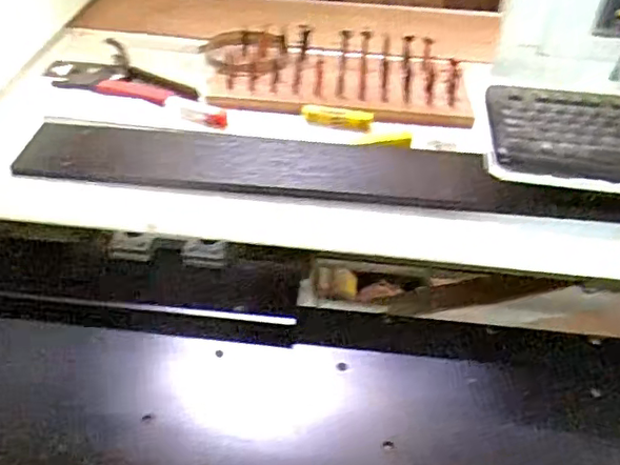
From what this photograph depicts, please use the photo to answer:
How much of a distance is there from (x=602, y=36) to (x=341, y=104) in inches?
13.87

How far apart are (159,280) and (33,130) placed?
0.861 feet

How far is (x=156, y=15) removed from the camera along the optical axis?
1138 mm

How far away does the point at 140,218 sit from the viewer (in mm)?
748

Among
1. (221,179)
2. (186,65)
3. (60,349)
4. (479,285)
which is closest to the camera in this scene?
(60,349)

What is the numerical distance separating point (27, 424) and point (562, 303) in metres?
1.06

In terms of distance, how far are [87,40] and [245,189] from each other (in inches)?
18.84

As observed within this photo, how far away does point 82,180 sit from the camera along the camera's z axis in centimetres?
75.1

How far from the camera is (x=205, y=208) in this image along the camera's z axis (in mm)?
761

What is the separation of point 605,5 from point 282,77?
441 millimetres

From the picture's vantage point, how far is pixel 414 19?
43.33 inches

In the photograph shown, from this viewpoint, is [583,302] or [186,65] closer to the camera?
[186,65]

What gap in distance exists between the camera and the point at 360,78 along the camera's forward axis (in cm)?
92.1

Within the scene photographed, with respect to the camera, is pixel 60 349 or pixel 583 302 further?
pixel 583 302

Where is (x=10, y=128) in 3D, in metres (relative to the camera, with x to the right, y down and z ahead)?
(-0.394, -0.136, 0.788)

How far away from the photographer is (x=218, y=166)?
2.513 ft

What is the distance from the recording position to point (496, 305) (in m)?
1.38

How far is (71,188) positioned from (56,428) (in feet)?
0.93

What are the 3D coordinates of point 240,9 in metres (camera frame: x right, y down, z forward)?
(-0.130, -0.415, 1.122)

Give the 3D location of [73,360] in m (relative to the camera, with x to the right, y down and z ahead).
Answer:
(-0.277, 0.150, 0.703)

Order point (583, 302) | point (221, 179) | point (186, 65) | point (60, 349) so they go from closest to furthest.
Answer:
1. point (60, 349)
2. point (221, 179)
3. point (186, 65)
4. point (583, 302)

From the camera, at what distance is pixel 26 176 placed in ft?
2.42

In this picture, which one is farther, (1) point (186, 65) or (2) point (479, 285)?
(2) point (479, 285)
